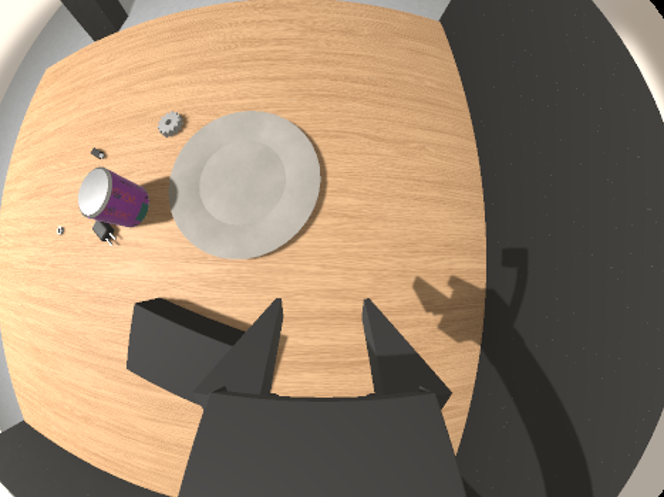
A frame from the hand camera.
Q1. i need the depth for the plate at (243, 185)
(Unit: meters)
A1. 0.367

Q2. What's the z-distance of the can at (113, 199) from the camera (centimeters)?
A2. 25.3

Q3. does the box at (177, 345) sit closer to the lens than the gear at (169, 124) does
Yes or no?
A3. yes

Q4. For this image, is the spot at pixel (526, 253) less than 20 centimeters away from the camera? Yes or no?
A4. no

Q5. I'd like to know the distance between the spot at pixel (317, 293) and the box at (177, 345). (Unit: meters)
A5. 0.212

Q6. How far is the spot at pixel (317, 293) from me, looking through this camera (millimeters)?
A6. 373

